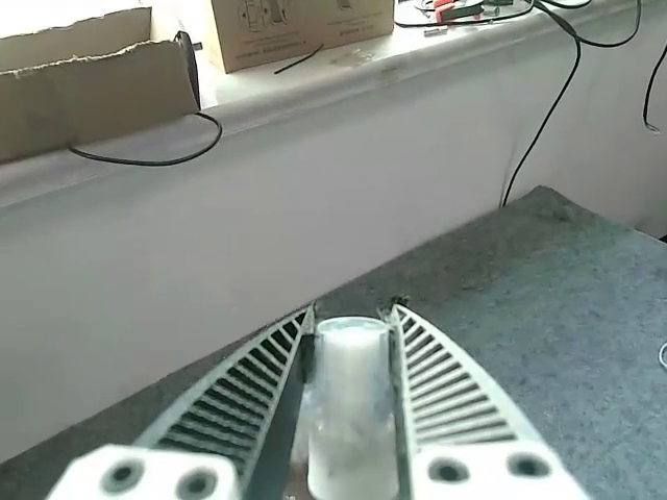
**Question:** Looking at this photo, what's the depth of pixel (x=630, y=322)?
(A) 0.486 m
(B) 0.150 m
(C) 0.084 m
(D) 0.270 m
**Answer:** A

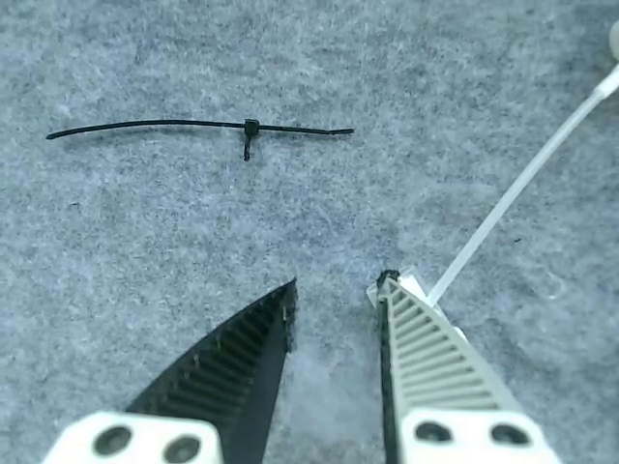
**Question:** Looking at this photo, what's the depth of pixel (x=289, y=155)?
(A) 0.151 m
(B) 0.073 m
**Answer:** A

